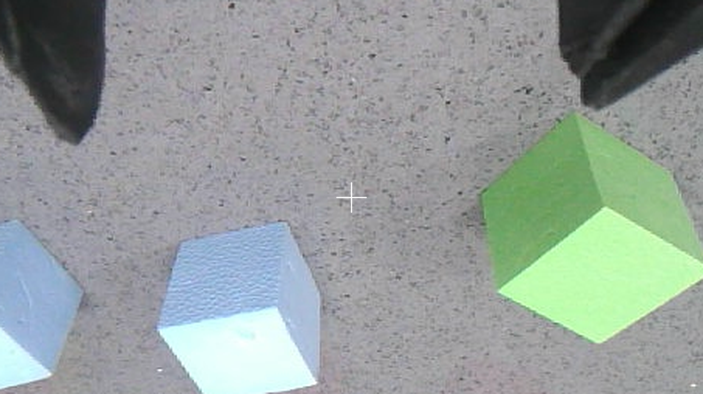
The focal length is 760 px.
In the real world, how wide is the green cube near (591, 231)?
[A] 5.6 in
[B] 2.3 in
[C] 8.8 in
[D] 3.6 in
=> [D] 3.6 in
